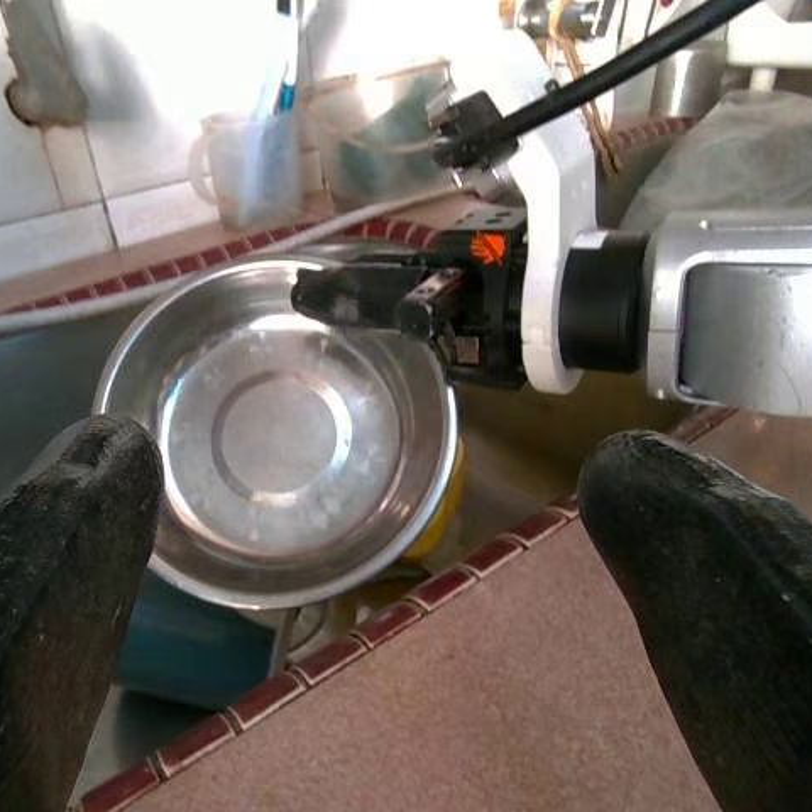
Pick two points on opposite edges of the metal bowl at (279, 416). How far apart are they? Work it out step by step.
True span ≈ 13.9 cm
Edge pixels: (226, 269), (342, 590)
Apparent span = √((342 - 226)² + (590 - 269)²) = 341 px
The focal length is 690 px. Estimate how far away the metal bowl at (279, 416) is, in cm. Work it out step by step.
Distance from the camera = focal length · true span / apparent span = 690 · 13.9 / 341 = 28.1 cm
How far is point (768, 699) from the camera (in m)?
0.064
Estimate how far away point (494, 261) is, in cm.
22.6
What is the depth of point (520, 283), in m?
0.226
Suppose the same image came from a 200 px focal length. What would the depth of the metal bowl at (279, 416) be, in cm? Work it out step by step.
Distance from the camera = focal length · true span / apparent span = 200 · 13.9 / 341 = 8.2 cm
